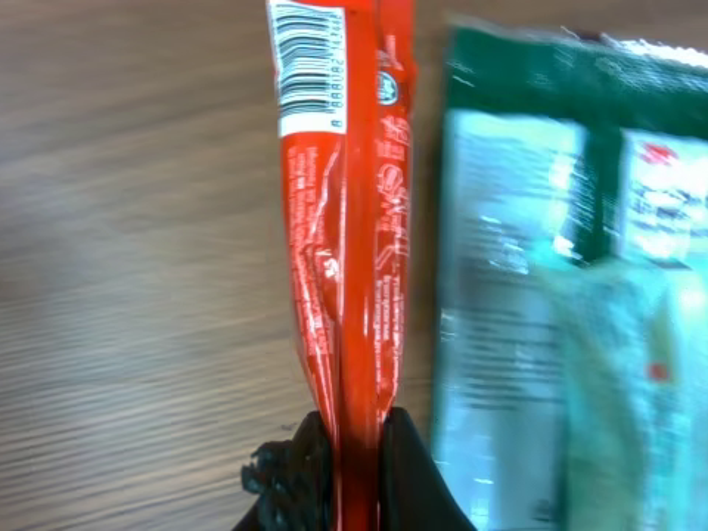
depth of the surface at (x=494, y=303)
(A) 40.8 centimeters (B) 27.1 centimeters (C) 18.0 centimeters (D) 61.5 centimeters
C
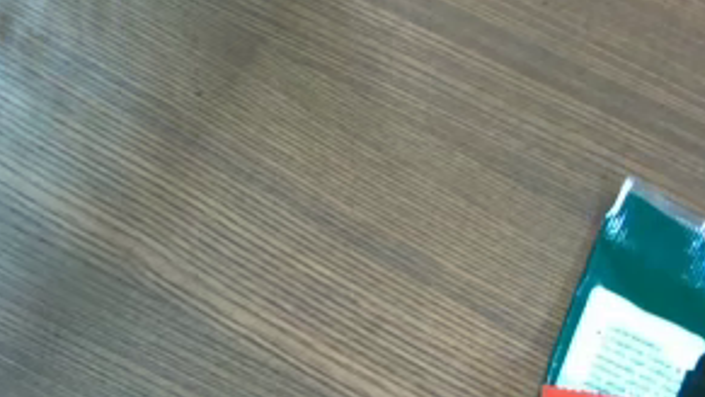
depth of the surface at (x=655, y=100)
(A) 32.7 centimeters (B) 62.0 centimeters
A
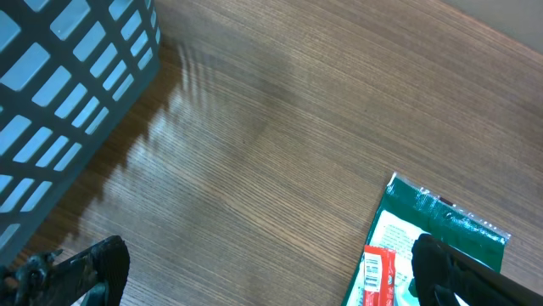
depth of the surface at (x=161, y=249)
(A) 15.2 centimeters (B) 26.2 centimeters
B
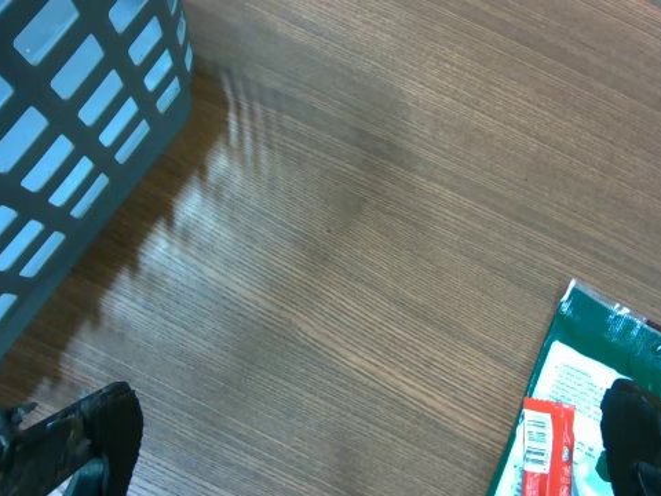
depth of the surface at (x=573, y=383)
(A) 45.6 centimeters (B) 129.8 centimeters (C) 76.9 centimeters (D) 27.0 centimeters
D
